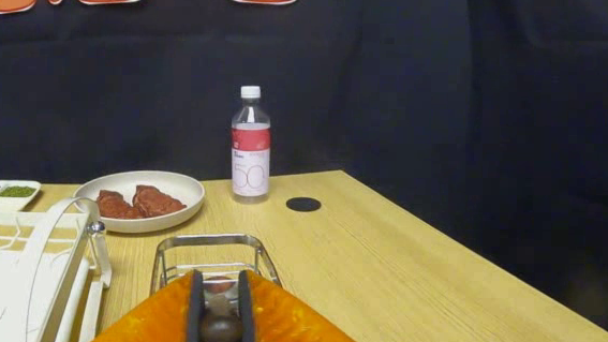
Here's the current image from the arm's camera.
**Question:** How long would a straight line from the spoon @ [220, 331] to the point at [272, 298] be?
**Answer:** ~1.1 inches

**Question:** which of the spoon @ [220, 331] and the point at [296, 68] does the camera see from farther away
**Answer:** the point at [296, 68]

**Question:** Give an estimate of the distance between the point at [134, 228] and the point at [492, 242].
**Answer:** ~28.3 inches

